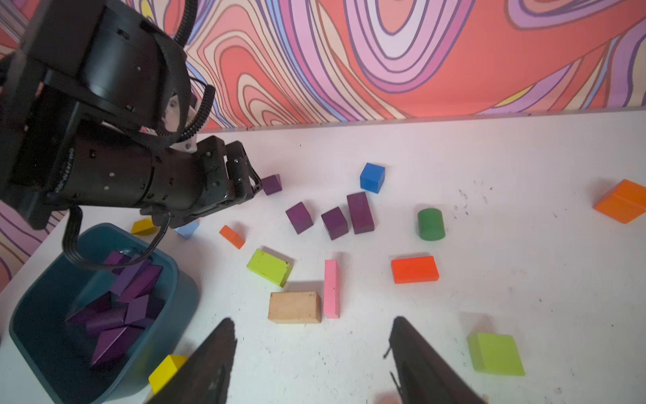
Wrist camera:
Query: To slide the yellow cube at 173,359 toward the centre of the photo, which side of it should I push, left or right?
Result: Left
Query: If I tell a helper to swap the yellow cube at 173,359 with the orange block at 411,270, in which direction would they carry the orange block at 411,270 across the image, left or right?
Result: Left
